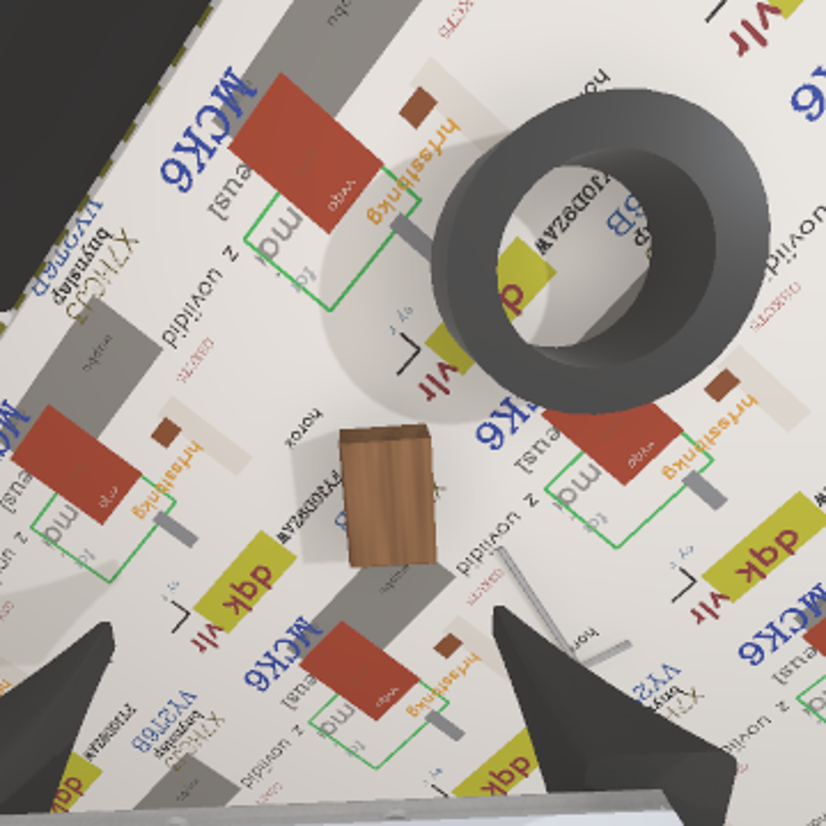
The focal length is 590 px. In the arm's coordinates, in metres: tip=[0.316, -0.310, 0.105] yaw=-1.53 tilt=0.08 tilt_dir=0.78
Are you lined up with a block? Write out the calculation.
Block: at (388, 496)
Going straight down, the gripper lands at: (328, 449)
Error right in the picture: about 0.027 m
Error up in the picture: about -0.014 m
Picture right, in the arm's axes = (cos(yaw), sin(yaw)) = (cos(-1.53), sin(-1.53)) = (0.041, -0.999)
Picture up, in the arm's axes = (-sin(yaw), cos(yaw)) = (0.999, 0.041)
Move = error right * picture right + error up * picture up = 0.027 * (0.041, -0.999) + (-0.014) * (0.999, 0.041) = (-0.013, -0.028) m
New position = tip + move = (0.316, -0.310) + (-0.013, -0.028) = (0.303, -0.338) m
Length of the move = sqrt((-0.013)^2 + (-0.028)^2) = 0.031 m
Lined up (within 0.02 m)? 0.031 >= 0.02, so no
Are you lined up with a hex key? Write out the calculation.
Hex key: at (551, 622)
Going straight down, the gripper lands at: (328, 449)
Error right in the picture: about 0.109 m
Error up in the picture: about -0.096 m
Picture right, in the arm's axes = (cos(yaw), sin(yaw)) = (cos(-1.53), sin(-1.53)) = (0.041, -0.999)
Picture up, in the arm's axes = (-sin(yaw), cos(yaw)) = (0.999, 0.041)
Move = error right * picture right + error up * picture up = 0.109 * (0.041, -0.999) + (-0.096) * (0.999, 0.041) = (-0.091, -0.113) m
New position = tip + move = (0.316, -0.310) + (-0.091, -0.113) = (0.225, -0.423) m
Length of the move = sqrt((-0.091)^2 + (-0.113)^2) = 0.145 m
Lined up (within 0.02 m)? 0.145 >= 0.02, so no
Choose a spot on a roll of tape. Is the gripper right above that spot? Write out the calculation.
Roll of tape: at (687, 260)
Going straight down, the gripper lands at: (328, 449)
Error right in the picture: about 0.143 m
Error up in the picture: about 0.083 m
Picture right, in the arm's axes = (cos(yaw), sin(yaw)) = (cos(-1.53), sin(-1.53)) = (0.041, -0.999)
Picture up, in the arm's axes = (-sin(yaw), cos(yaw)) = (0.999, 0.041)
Move = error right * picture right + error up * picture up = 0.143 * (0.041, -0.999) + 0.083 * (0.999, 0.041) = (0.089, -0.139) m
New position = tip + move = (0.316, -0.310) + (0.089, -0.139) = (0.405, -0.449) m
Length of the move = sqrt(0.089^2 + (-0.139)^2) = 0.165 m
Lined up (within 0.02 m)? 0.165 >= 0.02, so no
